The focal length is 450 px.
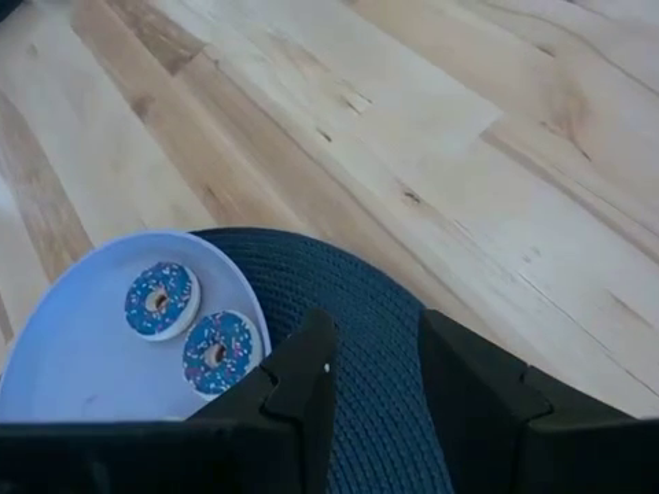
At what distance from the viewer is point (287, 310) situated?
259 millimetres

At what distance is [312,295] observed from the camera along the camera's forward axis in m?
0.257

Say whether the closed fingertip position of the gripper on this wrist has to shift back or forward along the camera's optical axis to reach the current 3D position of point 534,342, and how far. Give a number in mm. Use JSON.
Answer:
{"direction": "forward", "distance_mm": 104}

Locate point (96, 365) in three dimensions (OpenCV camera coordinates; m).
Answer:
(-0.150, 0.077, 0.287)

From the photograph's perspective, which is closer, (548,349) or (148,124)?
(548,349)

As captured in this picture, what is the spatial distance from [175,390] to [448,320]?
0.212 meters

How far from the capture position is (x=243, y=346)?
236mm

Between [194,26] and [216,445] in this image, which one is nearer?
[216,445]

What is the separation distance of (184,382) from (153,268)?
7.4 centimetres

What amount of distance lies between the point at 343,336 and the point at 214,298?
0.085 meters

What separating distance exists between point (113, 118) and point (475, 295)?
1.084 feet

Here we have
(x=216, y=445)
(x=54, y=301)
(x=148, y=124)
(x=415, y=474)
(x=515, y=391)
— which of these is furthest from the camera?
(x=148, y=124)

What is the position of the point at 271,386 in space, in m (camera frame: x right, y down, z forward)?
(-0.009, 0.021, 0.067)

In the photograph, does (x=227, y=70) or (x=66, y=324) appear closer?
(x=66, y=324)

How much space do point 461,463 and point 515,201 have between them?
18.8cm

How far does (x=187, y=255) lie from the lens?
280 mm

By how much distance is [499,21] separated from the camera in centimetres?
27.9

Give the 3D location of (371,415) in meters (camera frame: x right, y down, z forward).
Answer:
(0.021, 0.085, 0.224)

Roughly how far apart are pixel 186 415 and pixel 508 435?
230 millimetres

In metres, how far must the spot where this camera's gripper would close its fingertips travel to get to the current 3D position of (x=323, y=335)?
0.024

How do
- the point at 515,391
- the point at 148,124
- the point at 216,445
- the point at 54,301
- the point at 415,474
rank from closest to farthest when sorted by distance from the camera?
the point at 216,445
the point at 515,391
the point at 415,474
the point at 54,301
the point at 148,124

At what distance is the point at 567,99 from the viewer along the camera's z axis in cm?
24.7

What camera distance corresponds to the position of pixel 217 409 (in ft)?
0.201

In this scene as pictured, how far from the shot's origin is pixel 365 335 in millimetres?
238

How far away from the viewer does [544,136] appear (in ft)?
0.804

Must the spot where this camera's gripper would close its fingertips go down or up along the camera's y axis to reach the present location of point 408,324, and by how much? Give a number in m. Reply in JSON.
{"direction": "down", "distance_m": 0.021}

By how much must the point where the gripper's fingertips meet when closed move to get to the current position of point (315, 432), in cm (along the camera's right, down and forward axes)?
(-1.4, 1.0, -4.0)
